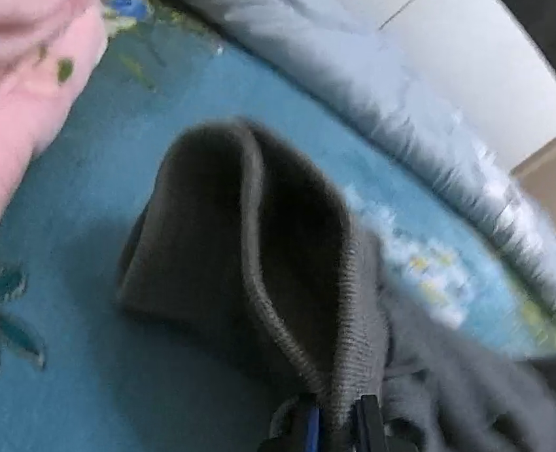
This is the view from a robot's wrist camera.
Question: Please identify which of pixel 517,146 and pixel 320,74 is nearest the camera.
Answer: Pixel 320,74

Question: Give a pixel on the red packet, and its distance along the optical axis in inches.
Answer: No red packet in view, so I can't say.

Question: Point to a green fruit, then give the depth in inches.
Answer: I can't answer that: there isn't a green fruit in the photo.

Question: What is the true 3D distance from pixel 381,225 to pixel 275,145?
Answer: 11.3 inches

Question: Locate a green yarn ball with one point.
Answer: There isn't a green yarn ball in this view.

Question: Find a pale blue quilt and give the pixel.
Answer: 273,1

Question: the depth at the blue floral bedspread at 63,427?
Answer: 4.5 inches

